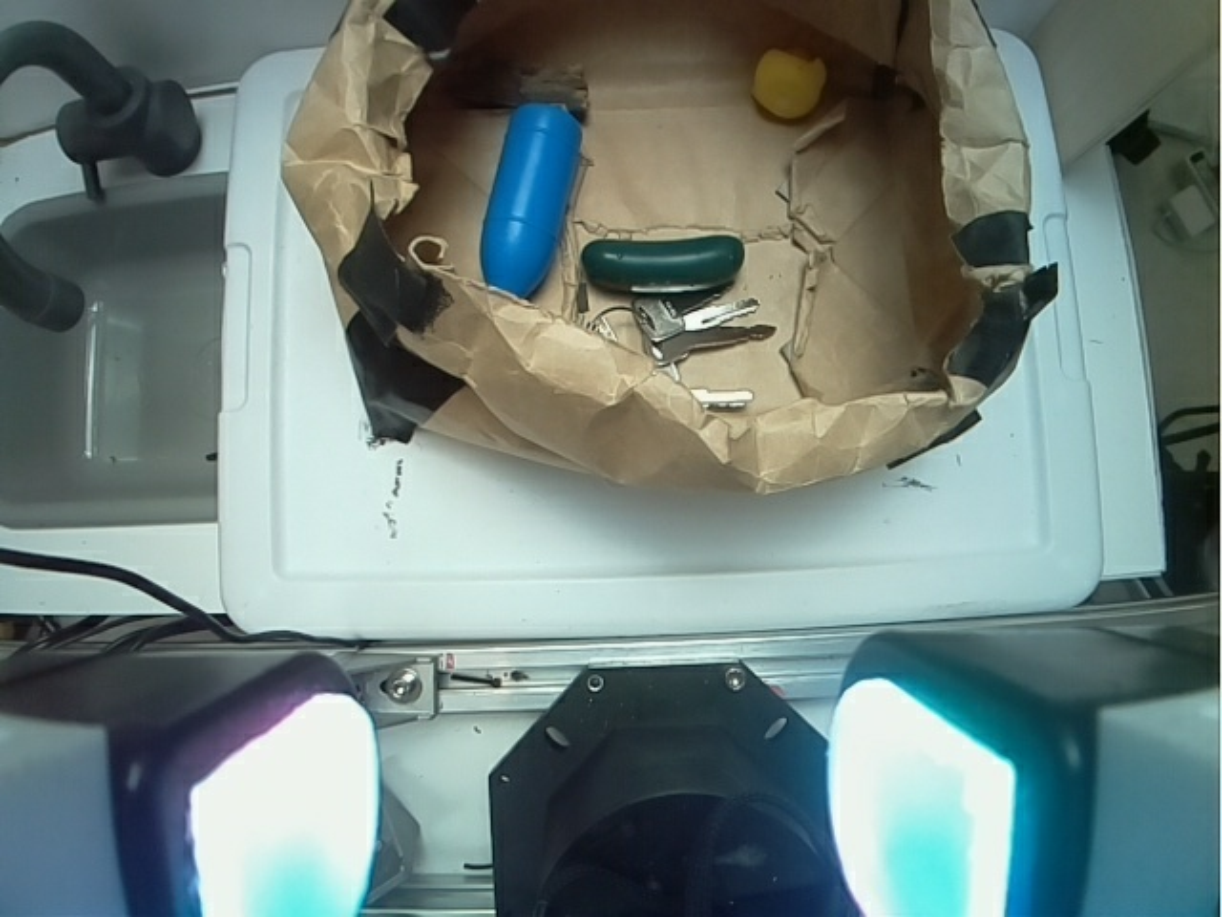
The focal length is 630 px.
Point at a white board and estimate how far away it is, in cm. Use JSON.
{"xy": [631, 545], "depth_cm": 28.2}
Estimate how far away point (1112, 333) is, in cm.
28.5
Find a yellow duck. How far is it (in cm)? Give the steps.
Position in the image: (787, 85)
Opposite edges: (783, 120), (793, 52)
Apparent span = √((793 - 783)² + (120 - 52)²) = 69 px
Real span ≈ 2.9 cm
Depth = focal length × real span / apparent span = 630 × 2.9 / 69 = 26.5 cm
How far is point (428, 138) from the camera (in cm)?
30.2
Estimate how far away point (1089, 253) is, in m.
0.289
